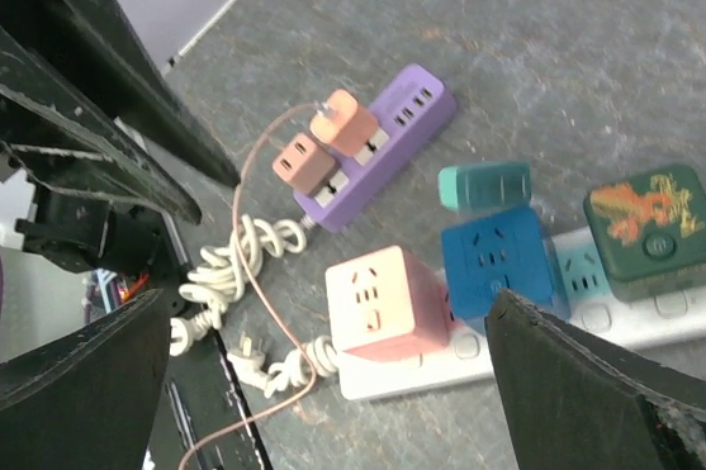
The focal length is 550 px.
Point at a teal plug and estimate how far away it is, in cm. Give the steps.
Position in the image: (488, 185)
Edge pixels: (483, 162), (487, 208)
Apparent size = sqrt((487 - 483)^2 + (208 - 162)^2) = 46 px
Actual size ≈ 2.9 cm
Depth = focal length * actual size / apparent size = 550 * 2.9 / 46 = 34.7 cm
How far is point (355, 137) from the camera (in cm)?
45.2
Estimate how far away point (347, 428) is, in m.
0.433
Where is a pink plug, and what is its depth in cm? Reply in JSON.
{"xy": [383, 288], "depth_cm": 35.2}
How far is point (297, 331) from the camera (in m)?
0.487
